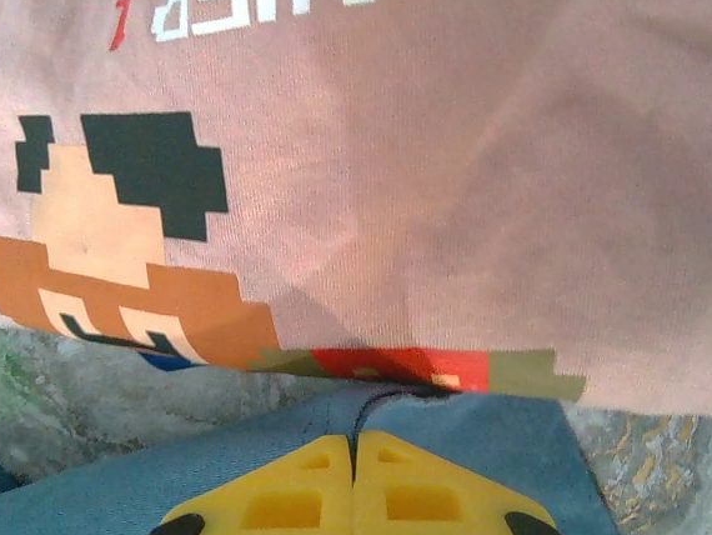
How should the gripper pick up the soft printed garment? Pinch a fold of the fabric gently and lift it slowly so it doesn't snag or stretch.
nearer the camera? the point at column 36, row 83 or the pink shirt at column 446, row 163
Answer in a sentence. The pink shirt at column 446, row 163 is closer.
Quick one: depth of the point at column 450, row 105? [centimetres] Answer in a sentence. The depth is 8.8 cm.
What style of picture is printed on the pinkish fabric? Blocky pixel art
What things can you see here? A pink printed garment, blue denim-like fabric, yellow gripper fingers and a mottled grey surface
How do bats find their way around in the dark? Most bats use echolocation, making high-pitched calls and listening for the echoes.
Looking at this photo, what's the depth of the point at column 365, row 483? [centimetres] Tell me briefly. Looks like 7.1 cm.
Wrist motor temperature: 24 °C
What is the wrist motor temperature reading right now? 24 °C
